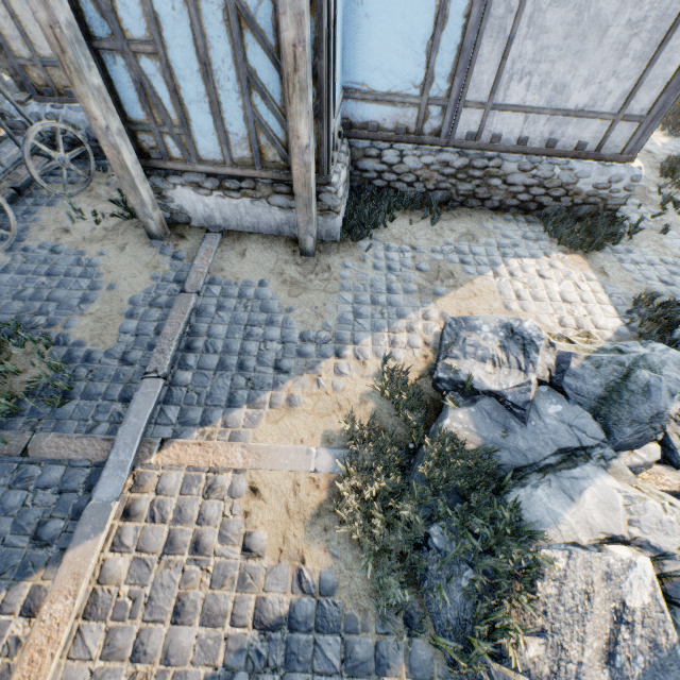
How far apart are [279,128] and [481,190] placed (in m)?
3.83

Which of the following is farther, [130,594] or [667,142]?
[667,142]

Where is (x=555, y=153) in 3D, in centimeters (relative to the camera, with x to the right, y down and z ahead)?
(365, -317, 577)

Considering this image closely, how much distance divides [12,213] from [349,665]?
305 inches

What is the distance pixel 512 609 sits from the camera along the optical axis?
2904 mm

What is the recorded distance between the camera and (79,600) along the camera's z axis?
2953 mm

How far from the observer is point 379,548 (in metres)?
3.22

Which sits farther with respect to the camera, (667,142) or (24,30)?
(667,142)

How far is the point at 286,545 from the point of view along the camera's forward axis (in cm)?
326

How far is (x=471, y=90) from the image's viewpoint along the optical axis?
5270 millimetres

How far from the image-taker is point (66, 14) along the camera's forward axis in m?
3.61

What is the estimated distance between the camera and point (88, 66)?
3.95m

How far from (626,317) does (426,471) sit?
13.7ft

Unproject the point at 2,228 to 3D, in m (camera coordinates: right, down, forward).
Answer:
(-5.83, -1.92, 5.87)

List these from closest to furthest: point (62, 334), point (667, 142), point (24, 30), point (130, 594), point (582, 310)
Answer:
1. point (130, 594)
2. point (62, 334)
3. point (582, 310)
4. point (24, 30)
5. point (667, 142)

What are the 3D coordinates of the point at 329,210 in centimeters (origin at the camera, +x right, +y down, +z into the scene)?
(-16, -207, 546)

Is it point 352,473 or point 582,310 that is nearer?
point 352,473

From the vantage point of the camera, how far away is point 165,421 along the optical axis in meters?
3.95

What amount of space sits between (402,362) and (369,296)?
48.5 inches

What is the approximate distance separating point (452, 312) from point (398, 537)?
3131 mm

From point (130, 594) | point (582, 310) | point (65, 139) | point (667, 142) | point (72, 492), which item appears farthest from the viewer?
point (667, 142)

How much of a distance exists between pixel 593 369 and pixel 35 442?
6.33m

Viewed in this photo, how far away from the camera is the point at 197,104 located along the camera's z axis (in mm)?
4500
